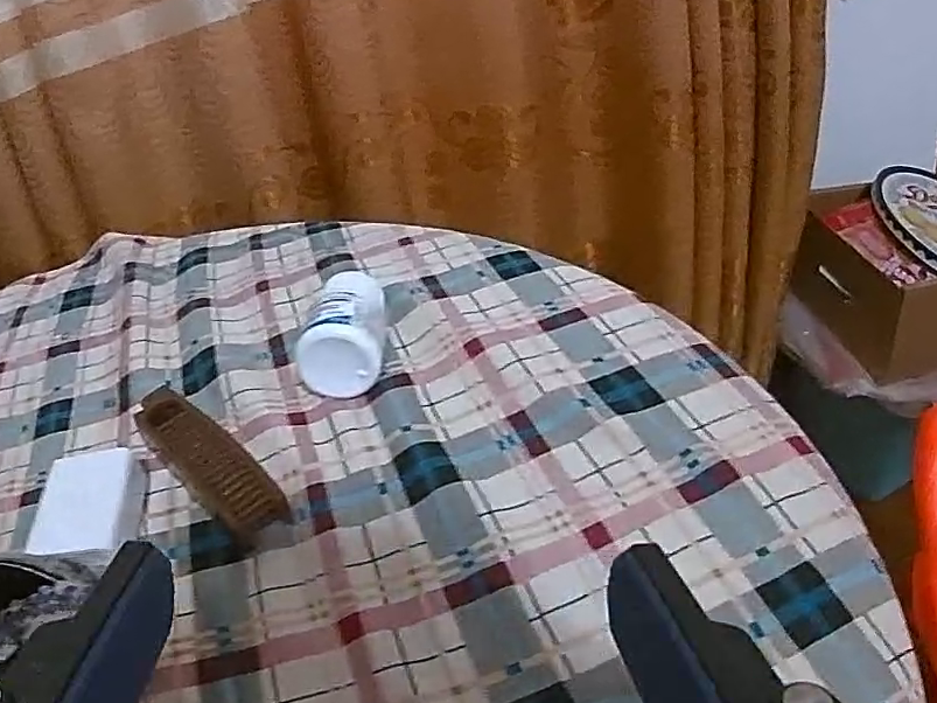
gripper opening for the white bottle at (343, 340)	0.033 m
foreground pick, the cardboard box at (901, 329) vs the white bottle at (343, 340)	the white bottle
